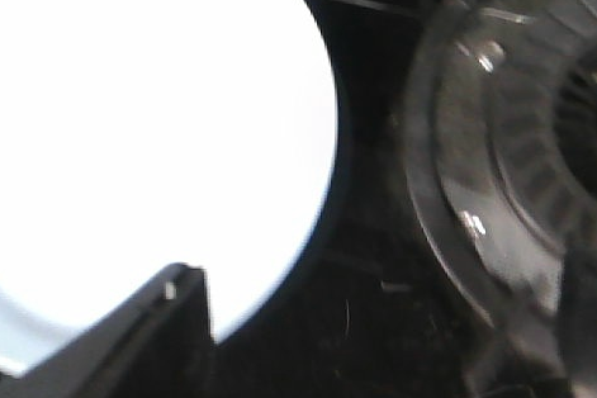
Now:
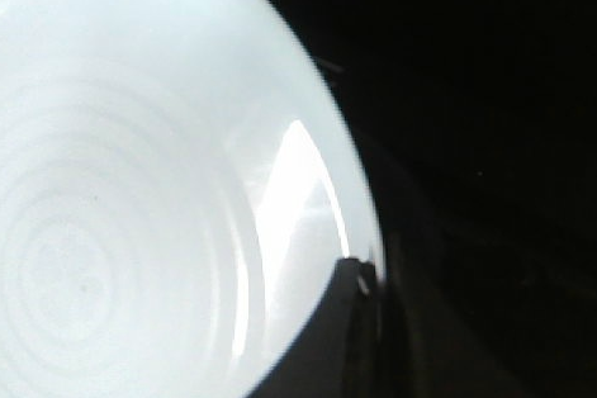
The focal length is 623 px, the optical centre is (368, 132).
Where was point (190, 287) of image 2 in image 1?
out of view
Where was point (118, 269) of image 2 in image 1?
out of view
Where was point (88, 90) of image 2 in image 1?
out of view
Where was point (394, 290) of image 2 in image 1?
on the gripper
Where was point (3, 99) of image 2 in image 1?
out of view
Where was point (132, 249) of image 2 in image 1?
out of view
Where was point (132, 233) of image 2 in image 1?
out of view
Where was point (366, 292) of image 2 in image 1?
on the gripper
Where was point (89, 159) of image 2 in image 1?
out of view
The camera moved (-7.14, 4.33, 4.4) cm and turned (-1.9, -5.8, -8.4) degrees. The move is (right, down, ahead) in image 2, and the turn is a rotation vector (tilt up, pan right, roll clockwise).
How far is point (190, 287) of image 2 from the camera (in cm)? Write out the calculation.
Match in image 1: out of view, so can't triangulate
Depth: about 14.1 cm
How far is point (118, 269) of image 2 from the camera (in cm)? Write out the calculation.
Match in image 1: out of view, so can't triangulate
Depth: about 14.4 cm
